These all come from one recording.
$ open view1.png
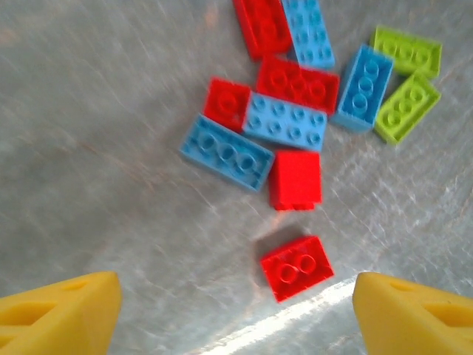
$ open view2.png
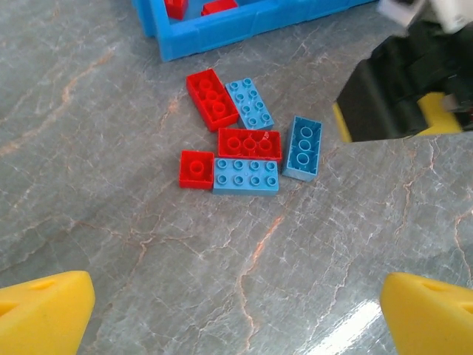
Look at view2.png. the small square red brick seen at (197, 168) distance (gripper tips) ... 194 mm.
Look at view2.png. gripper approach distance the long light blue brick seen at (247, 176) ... 187 mm.
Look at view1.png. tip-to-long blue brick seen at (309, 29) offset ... 60 mm to the right, 79 mm up and 202 mm forward.
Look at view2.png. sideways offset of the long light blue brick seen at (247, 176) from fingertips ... 10 mm to the right.
